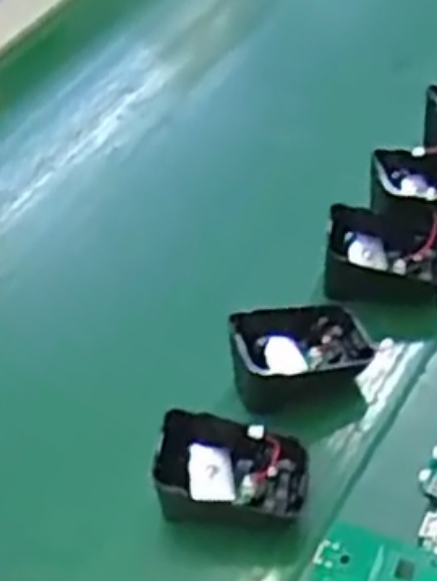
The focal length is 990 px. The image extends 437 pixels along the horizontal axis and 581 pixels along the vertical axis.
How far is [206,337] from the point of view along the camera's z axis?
2.383ft

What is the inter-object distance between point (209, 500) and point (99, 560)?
1.254ft

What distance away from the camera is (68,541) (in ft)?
2.579

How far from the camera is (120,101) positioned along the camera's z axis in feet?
2.281

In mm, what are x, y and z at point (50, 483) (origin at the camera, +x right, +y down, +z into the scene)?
(-132, 151, 774)

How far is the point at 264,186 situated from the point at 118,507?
0.287 meters

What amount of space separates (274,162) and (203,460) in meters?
0.288

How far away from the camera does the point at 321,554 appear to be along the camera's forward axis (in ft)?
1.400

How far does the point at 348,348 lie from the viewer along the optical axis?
0.507m

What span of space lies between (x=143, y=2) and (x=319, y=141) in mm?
387

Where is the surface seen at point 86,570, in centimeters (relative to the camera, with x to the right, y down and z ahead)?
(-10.6, 22.4, 78.9)

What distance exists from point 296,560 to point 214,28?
0.732 m

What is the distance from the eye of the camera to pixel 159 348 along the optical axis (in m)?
0.732

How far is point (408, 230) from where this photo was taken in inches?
21.49

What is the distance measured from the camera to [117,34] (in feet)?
3.257

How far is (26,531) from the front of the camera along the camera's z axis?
780mm

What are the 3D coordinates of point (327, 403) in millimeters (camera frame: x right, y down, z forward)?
(55, 57, 501)
